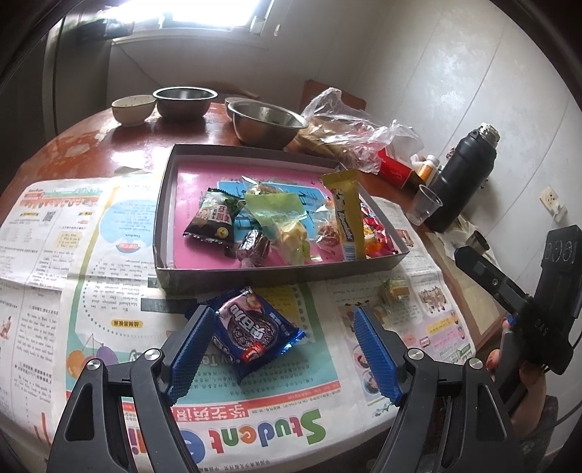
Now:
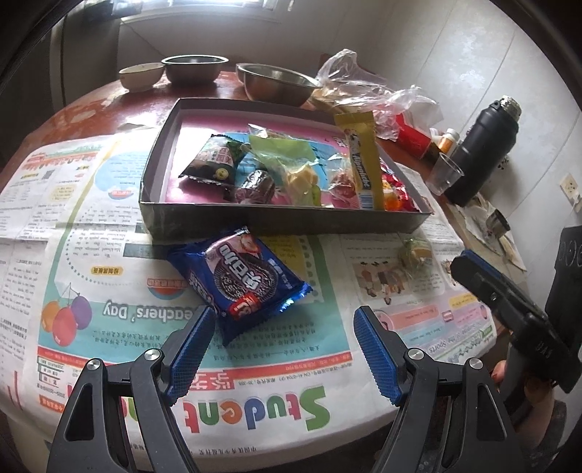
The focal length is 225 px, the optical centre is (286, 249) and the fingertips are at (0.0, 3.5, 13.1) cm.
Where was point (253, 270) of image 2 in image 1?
[258, 323]
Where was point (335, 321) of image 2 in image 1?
[326, 357]
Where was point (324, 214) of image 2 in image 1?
[313, 268]
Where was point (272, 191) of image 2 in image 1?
[268, 247]
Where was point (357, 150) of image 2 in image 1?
[342, 207]
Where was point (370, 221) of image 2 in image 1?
[353, 268]
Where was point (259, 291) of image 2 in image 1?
[264, 340]
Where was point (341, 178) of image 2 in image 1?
[327, 229]
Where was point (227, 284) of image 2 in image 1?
[238, 337]
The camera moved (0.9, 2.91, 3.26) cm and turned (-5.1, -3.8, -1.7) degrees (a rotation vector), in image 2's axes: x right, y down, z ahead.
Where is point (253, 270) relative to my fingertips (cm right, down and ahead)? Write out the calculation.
In image 1: (258, 323)
Lens distortion: too large to triangulate
Depth by eye ≈ 14.5 cm
Right of the camera = (x - centre x) * depth / focal length = (253 - 286) * 14.5 / 225 = -2.1 cm
Down from the camera = (y - centre y) * depth / focal length = (270 - 249) * 14.5 / 225 = 1.4 cm
Offset = (right, down, depth) - fingertips = (-2.1, 1.4, 14.5) - (0.0, 3.5, 13.1) = (-2.1, -2.1, 1.4) cm
Between the fingers? no
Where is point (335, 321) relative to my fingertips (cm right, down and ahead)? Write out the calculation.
In image 1: (326, 357)
Lens distortion: too large to triangulate
Depth by eye ≈ 16.4 cm
Right of the camera ≈ 3.8 cm
Down from the camera ≈ 5.6 cm
Offset = (right, down, depth) - fingertips = (3.8, 5.6, 16.4) - (0.0, 3.5, 13.1) = (3.8, 2.1, 3.3) cm
Between the fingers? no
